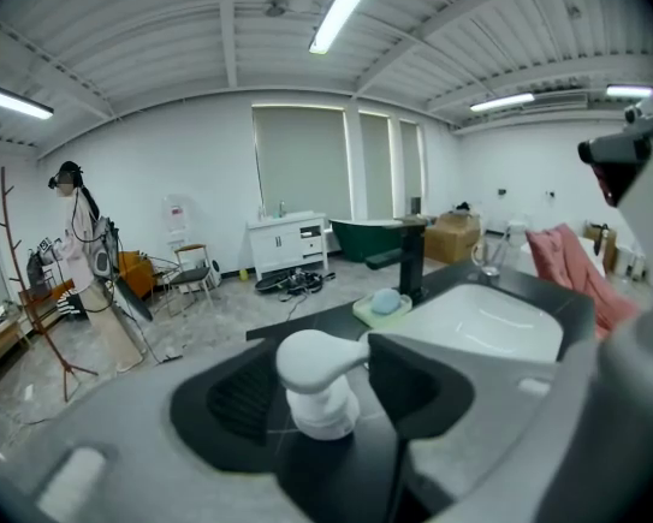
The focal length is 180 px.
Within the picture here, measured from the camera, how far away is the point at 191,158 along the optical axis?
183.6cm

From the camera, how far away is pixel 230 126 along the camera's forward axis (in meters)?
1.918

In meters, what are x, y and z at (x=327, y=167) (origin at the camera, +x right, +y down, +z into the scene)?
(0.029, -1.496, 2.676)

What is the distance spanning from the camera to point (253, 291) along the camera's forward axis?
2.051 metres

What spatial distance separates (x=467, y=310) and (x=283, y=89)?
3284mm

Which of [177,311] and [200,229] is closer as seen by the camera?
[177,311]

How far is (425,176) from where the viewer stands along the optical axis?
11.155ft

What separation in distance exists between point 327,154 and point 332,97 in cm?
100.2

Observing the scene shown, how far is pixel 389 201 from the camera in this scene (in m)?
3.328

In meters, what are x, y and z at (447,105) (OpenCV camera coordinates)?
(2.297, -2.831, 2.312)

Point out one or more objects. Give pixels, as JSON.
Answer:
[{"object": "bottle", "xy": [316, 366]}]

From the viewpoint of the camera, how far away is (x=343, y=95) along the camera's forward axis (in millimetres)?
2344

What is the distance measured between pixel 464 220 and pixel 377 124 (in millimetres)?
2273

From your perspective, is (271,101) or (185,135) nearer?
(185,135)

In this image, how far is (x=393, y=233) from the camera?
105.62 inches

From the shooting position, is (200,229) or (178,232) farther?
(200,229)

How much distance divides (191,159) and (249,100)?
117.8 centimetres

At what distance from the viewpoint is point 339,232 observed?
2.512 metres
